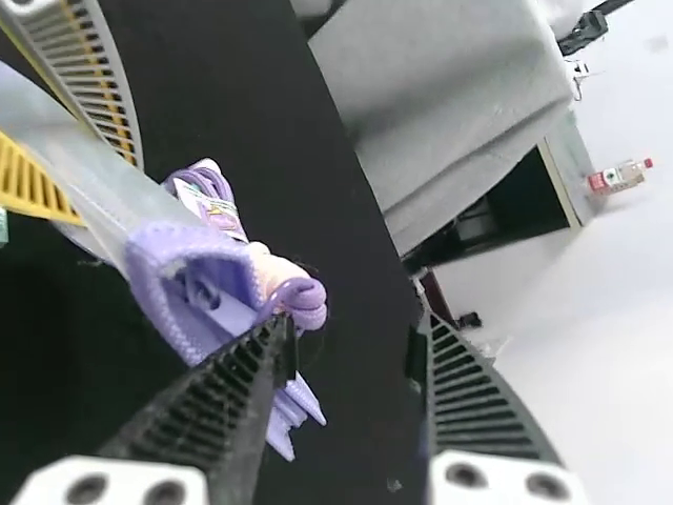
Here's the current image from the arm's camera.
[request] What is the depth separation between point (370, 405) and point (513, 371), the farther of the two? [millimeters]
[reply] Point (513, 371) is 943 mm farther back.
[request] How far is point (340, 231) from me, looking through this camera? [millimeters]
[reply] 531 mm or so.
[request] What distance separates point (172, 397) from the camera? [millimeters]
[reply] About 95 mm from the camera.
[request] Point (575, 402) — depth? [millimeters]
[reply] Close to 1134 mm.
